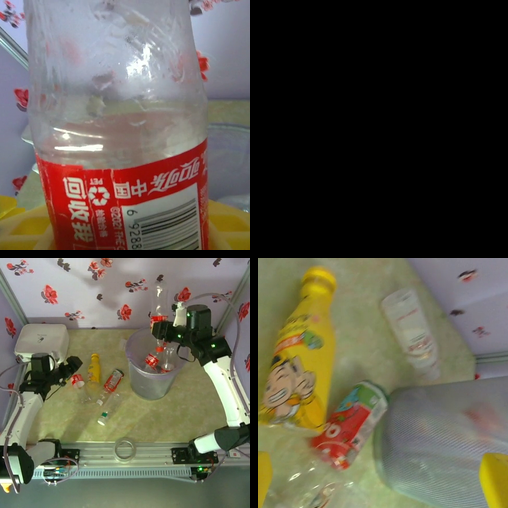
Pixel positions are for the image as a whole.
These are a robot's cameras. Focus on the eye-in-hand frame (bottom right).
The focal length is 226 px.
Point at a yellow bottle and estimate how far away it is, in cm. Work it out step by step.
Location: (301, 379)
Edges: (276, 343), (333, 353)
Size in the image = √((333 - 276)² + (353 - 343)²) = 58 px
Real size ≈ 6.1 cm
Distance = focal length · real size / size in the image = 226 · 6.1 / 58 = 23.8 cm
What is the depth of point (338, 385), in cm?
34.6
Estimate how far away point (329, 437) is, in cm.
27.5
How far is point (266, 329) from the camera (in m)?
0.266
